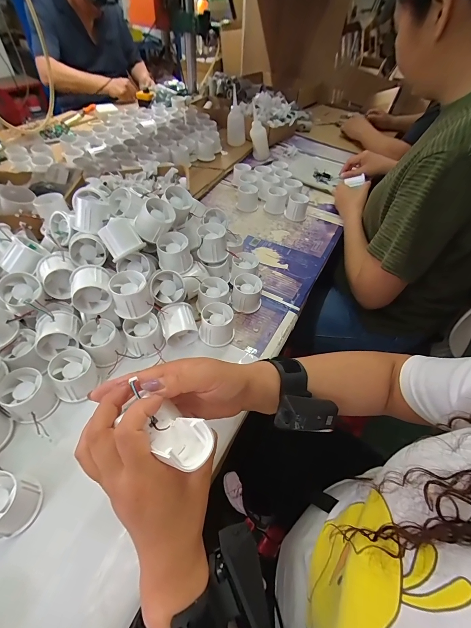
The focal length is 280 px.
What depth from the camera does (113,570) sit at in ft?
0.961

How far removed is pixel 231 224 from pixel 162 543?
635 millimetres

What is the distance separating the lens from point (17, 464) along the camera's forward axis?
332 millimetres

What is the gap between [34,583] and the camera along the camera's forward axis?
0.278m

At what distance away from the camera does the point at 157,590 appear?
0.670 feet

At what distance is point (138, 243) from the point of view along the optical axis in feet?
1.463

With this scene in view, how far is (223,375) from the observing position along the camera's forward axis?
26.7cm

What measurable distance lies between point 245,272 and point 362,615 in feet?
1.430

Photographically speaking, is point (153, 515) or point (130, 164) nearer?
point (153, 515)

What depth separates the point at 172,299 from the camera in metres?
0.448

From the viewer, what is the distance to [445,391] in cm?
28.9

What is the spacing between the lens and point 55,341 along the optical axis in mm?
401

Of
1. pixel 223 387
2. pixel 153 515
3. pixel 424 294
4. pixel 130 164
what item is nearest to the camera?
pixel 153 515

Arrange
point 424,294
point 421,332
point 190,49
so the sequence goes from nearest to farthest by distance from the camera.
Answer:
point 424,294 < point 421,332 < point 190,49

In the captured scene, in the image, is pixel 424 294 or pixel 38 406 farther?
pixel 424 294

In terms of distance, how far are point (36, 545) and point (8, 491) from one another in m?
0.063

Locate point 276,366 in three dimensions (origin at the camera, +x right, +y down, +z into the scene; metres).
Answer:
(0.047, 0.059, 0.322)

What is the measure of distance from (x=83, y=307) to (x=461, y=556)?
1.520 ft

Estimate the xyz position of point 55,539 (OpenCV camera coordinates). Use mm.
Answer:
(-189, 237, 299)

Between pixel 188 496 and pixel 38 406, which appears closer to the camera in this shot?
pixel 188 496

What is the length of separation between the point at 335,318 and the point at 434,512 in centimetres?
53.7

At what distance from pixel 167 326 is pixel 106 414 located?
20.9 cm

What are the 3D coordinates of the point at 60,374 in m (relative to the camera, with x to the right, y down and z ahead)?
(-0.225, 0.078, 0.366)
